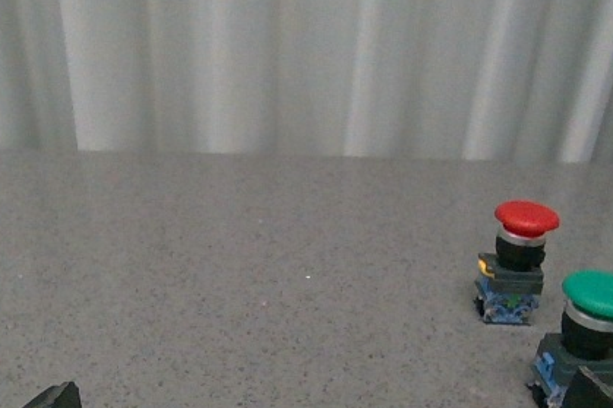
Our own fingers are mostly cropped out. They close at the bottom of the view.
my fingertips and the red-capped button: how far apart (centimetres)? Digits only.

30

